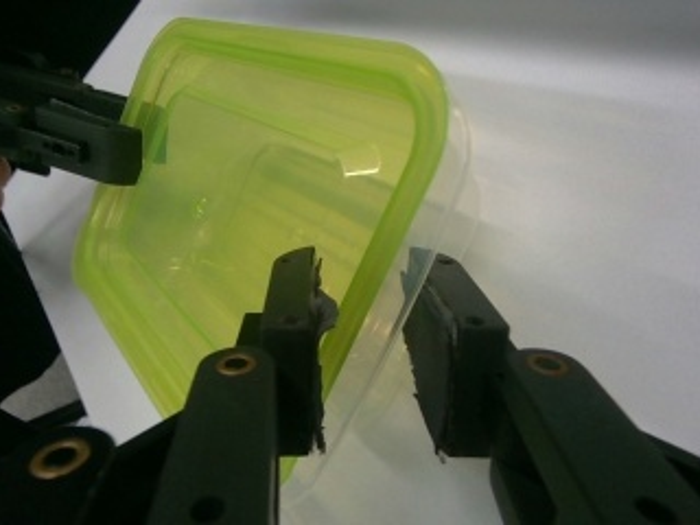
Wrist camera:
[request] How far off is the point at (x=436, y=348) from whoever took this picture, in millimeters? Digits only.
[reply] 83
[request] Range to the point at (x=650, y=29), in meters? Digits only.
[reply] 0.153
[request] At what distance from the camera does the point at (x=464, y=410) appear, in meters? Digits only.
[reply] 0.079
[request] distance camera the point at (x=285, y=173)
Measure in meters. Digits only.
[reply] 0.198
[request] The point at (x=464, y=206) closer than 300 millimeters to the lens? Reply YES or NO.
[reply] YES
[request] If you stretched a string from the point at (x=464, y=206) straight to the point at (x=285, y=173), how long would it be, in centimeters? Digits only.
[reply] 7.7
